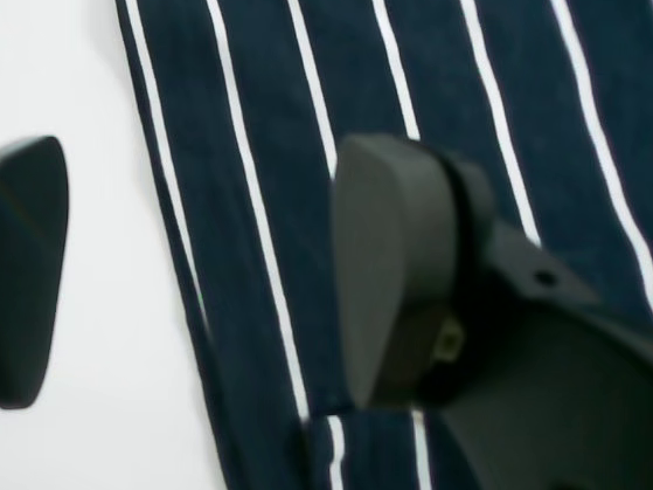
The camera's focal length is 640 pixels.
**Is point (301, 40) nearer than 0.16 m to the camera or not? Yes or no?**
no

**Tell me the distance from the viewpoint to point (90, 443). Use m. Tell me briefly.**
Along the camera's viewing axis, point (90, 443) is 0.204 m out.

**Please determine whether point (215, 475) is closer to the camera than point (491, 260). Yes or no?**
no

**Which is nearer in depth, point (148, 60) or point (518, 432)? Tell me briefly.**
In the comparison between point (148, 60) and point (518, 432), the closer to the camera is point (518, 432).

